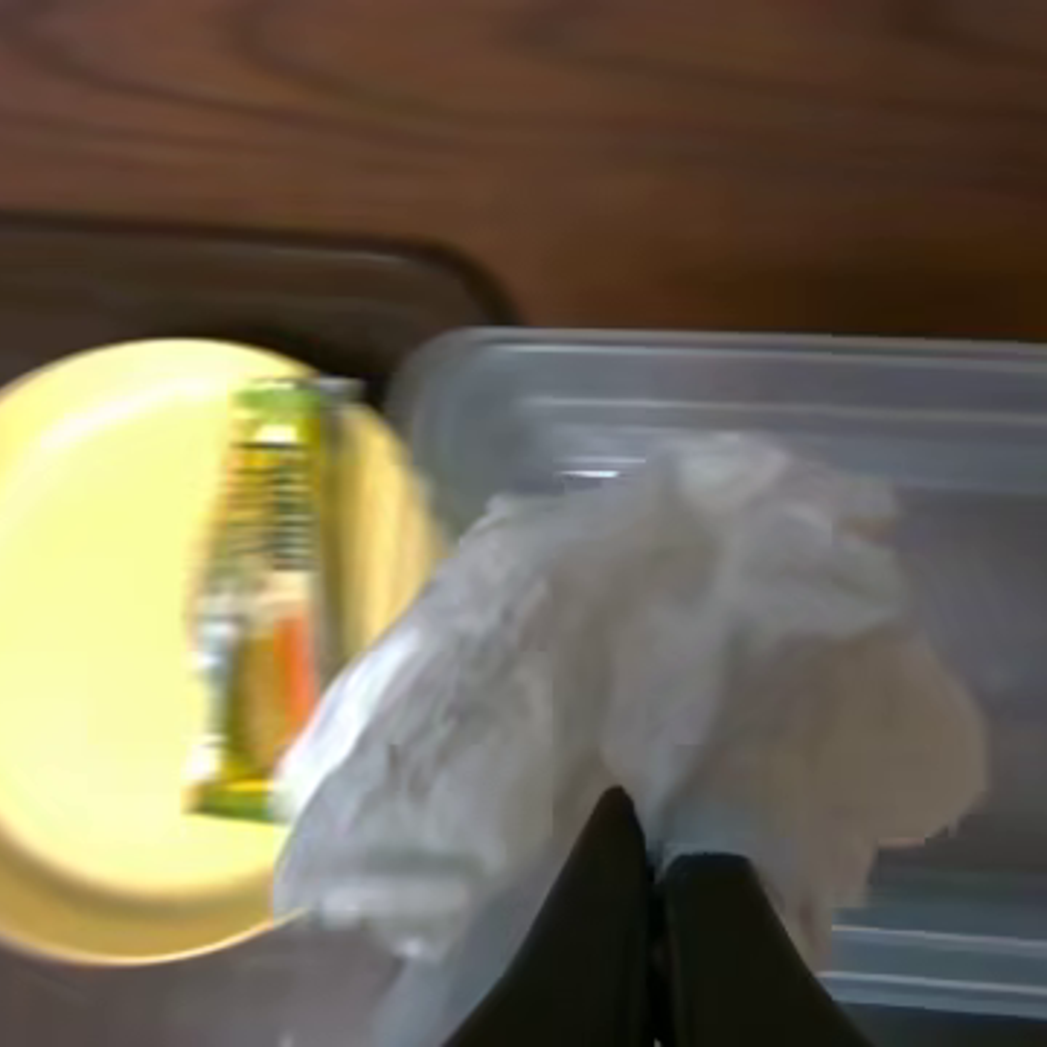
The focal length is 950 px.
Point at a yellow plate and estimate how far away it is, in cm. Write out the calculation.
Pixel: (27, 696)
Endpoints: (55, 954), (77, 358)
Size in pixels = √((77 - 55)² + (954 - 358)²) = 596 px
Real size ≈ 18.1 cm
Distance = focal length · real size / size in pixels = 950 · 18.1 / 596 = 28.9 cm
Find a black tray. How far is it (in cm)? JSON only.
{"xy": [15, 292], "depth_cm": 32.5}
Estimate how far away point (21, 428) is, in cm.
30.1
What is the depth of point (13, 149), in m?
0.343
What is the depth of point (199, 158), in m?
0.338
